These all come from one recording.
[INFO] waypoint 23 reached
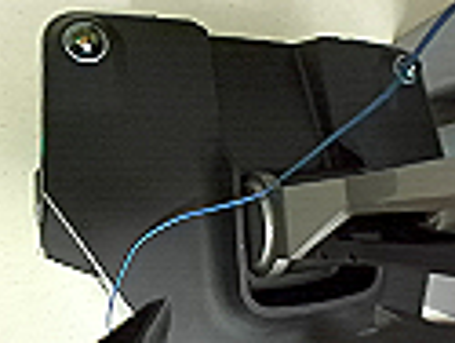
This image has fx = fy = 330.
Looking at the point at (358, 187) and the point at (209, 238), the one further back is the point at (209, 238).
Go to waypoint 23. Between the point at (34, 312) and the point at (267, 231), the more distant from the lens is the point at (34, 312).
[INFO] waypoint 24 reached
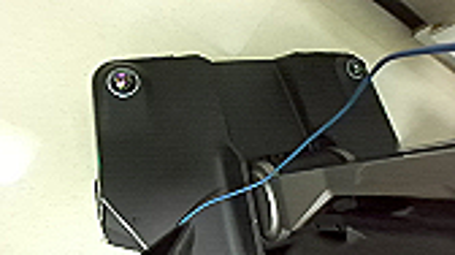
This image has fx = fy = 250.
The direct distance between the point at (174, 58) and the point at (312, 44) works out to 65.9 cm.
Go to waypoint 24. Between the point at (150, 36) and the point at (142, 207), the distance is 57.3 cm.
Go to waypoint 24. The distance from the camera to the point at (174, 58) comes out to 47.8 cm.
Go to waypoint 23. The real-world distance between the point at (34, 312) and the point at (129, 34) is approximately 53.5 cm.
